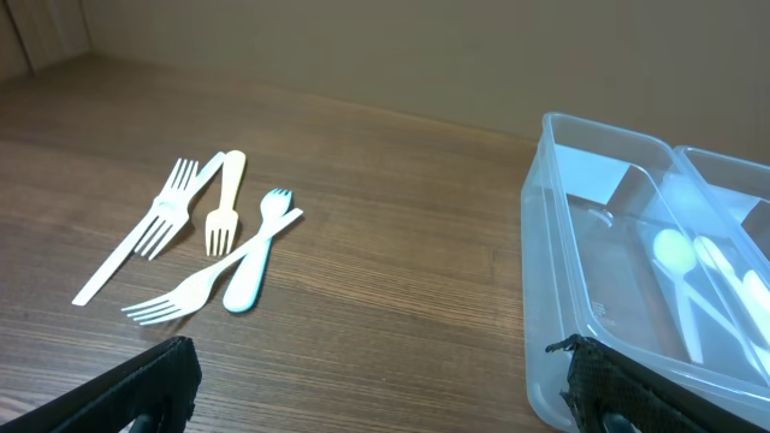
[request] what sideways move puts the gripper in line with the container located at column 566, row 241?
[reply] 11.6cm right.
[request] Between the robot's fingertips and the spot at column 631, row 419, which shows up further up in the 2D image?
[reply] The robot's fingertips.
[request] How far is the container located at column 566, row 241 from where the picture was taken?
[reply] 24.8cm.
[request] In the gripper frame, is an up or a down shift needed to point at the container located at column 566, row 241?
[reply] Down.
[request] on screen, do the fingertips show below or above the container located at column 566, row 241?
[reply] Below.
